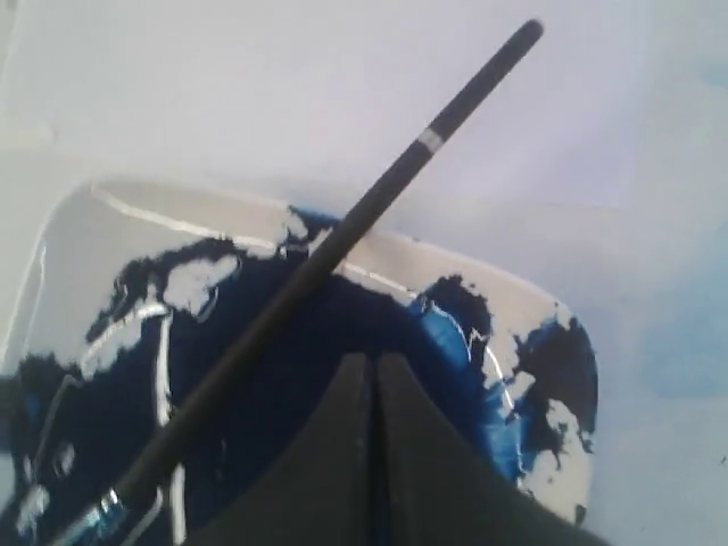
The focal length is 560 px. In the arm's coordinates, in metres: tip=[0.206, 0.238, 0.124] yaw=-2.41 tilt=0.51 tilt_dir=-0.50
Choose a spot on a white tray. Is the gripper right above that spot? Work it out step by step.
White tray: at (68, 228)
Spot straight below the gripper: (412, 361)
Error right in the image ~ -0.157 m
Error up in the image ~ 0.057 m
Image right, in the arm's axes = (cos(yaw), sin(yaw)) = (cos(-2.41), sin(-2.41)) = (-0.744, -0.668)
Image up, in the arm's axes = (-sin(yaw), cos(yaw)) = (0.668, -0.744)
Move = error right * image right + error up * image up = -0.157 * (-0.744, -0.668) + 0.057 * (0.668, -0.744) = (0.155, 0.062) m
New position = tip + move = (0.206, 0.238) + (0.155, 0.062) = (0.361, 0.300) m
Distance to move = sqrt(0.155**2 + 0.062**2) = 0.167 m
Lined up (within 0.02 m)? 0.167 >= 0.02, so no
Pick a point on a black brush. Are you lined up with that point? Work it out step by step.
Black brush: at (331, 243)
Spot straight below the gripper: (412, 361)
Error right in the image ~ -0.031 m
Error up in the image ~ 0.048 m
Image right, in the arm's axes = (cos(yaw), sin(yaw)) = (cos(-2.41), sin(-2.41)) = (-0.744, -0.668)
Image up, in the arm's axes = (-sin(yaw), cos(yaw)) = (0.668, -0.744)
Move = error right * image right + error up * image up = -0.031 * (-0.744, -0.668) + 0.048 * (0.668, -0.744) = (0.055, -0.015) m
New position = tip + move = (0.206, 0.238) + (0.055, -0.015) = (0.261, 0.223) m
Distance to move = sqrt(0.055**2 + (-0.015)**2) = 0.057 m
Lined up (within 0.02 m)? 0.057 >= 0.02, so no
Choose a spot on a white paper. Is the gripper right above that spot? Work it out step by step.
White paper: at (286, 92)
Spot straight below the gripper: (412, 361)
Error right in the image ~ -0.059 m
Error up in the image ~ 0.121 m
Image right, in the arm's axes = (cos(yaw), sin(yaw)) = (cos(-2.41), sin(-2.41)) = (-0.744, -0.668)
Image up, in the arm's axes = (-sin(yaw), cos(yaw)) = (0.668, -0.744)
Move = error right * image right + error up * image up = -0.059 * (-0.744, -0.668) + 0.121 * (0.668, -0.744) = (0.125, -0.051) m
New position = tip + move = (0.206, 0.238) + (0.125, -0.051) = (0.331, 0.187) m
Distance to move = sqrt(0.125**2 + (-0.051)**2) = 0.135 m
Lined up (within 0.02 m)? 0.135 >= 0.02, so no
